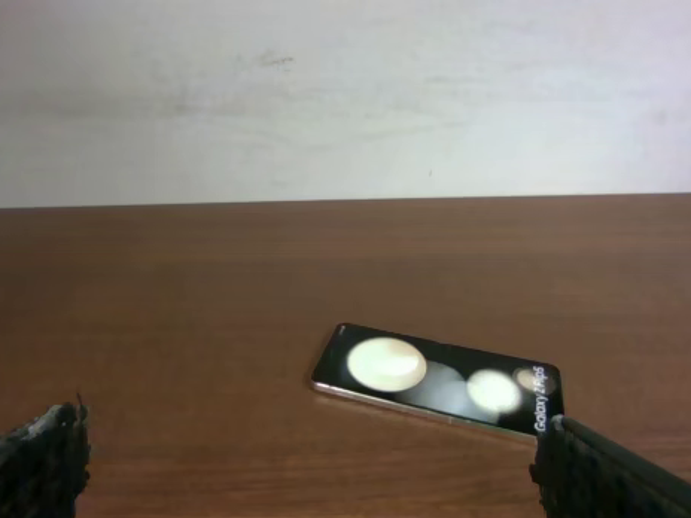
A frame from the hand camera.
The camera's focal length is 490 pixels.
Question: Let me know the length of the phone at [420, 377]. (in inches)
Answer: I'd say 6.5 inches.

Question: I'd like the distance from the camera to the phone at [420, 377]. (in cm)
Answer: Roughly 33.8 centimetres from the viewpoint.

